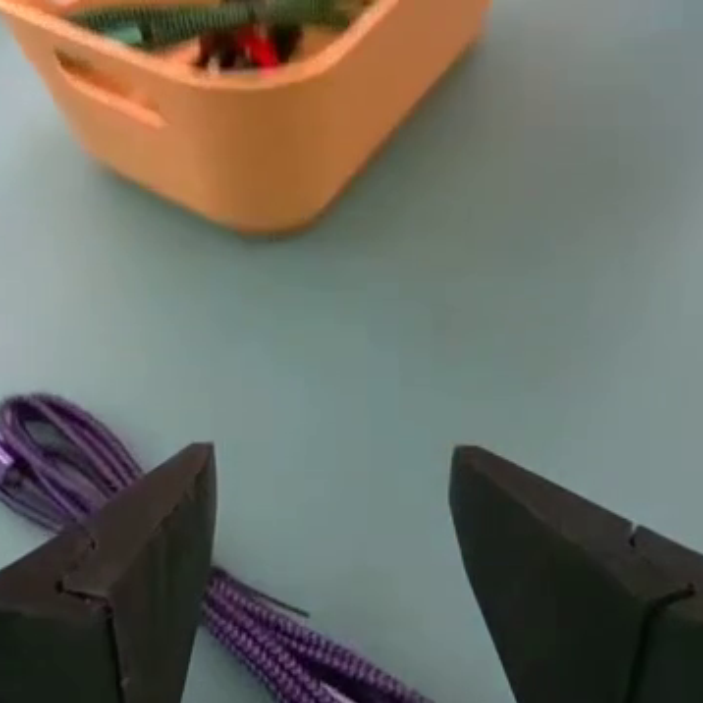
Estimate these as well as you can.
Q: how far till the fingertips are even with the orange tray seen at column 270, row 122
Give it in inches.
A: roughly 4.0 inches
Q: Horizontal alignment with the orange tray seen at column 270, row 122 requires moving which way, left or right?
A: left
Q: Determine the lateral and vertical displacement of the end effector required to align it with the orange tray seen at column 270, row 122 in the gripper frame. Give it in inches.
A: 0.5 inches left and 2.2 inches up
